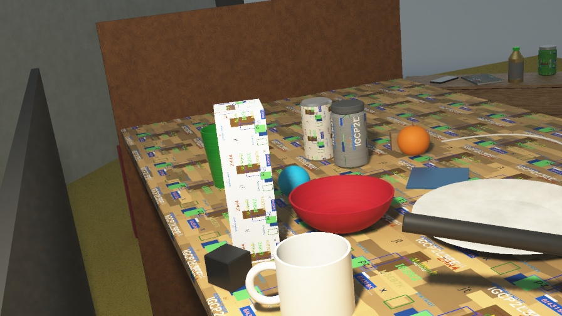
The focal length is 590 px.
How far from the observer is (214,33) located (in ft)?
5.588

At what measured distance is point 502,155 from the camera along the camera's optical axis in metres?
1.145

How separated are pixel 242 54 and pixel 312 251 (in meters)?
1.111

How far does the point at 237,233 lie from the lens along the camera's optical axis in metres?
0.814

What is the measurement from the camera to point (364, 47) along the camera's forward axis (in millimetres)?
1881

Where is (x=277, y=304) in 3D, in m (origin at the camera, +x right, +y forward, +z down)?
(-0.004, 0.696, 0.171)

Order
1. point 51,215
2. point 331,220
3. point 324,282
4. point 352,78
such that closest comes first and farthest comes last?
1. point 324,282
2. point 331,220
3. point 51,215
4. point 352,78

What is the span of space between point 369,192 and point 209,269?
311 mm

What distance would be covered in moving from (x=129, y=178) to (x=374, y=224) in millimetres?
1000

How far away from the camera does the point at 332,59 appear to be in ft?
6.076

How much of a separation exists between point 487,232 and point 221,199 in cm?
56.3

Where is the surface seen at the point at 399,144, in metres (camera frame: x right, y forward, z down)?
(0.237, 1.185, -0.027)

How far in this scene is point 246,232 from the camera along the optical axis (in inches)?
32.09

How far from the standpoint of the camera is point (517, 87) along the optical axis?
267.0 cm

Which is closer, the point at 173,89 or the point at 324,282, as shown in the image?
the point at 324,282

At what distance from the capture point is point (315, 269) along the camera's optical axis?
2.103 ft

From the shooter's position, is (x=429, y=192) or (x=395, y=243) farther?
(x=429, y=192)

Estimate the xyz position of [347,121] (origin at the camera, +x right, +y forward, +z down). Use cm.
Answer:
(12.5, 112.6, -6.9)

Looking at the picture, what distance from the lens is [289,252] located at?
0.718 meters

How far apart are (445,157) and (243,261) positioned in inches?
22.21

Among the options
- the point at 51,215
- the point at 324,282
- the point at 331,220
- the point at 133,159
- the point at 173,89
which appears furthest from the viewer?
the point at 173,89

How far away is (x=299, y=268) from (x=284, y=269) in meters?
0.022
